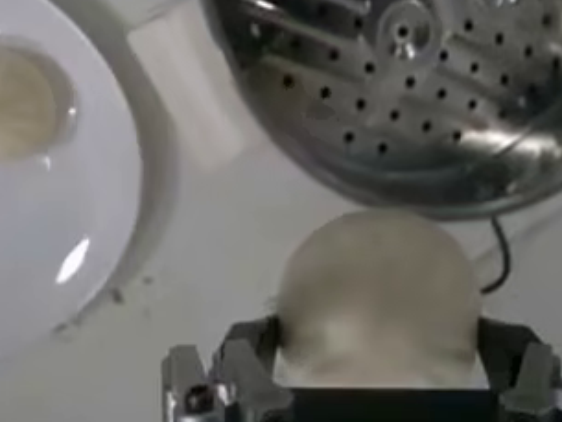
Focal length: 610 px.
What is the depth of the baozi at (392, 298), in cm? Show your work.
Real size ≈ 7.9 cm
Edge pixels: (277, 298), (481, 298)
Size in pixels = 481 - 277 = 204 px
Depth = focal length × real size / size in pixels = 610 × 7.9 / 204 = 23.6 cm
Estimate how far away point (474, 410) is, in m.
0.16
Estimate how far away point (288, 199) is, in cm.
54.8
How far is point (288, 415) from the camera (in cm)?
14.6
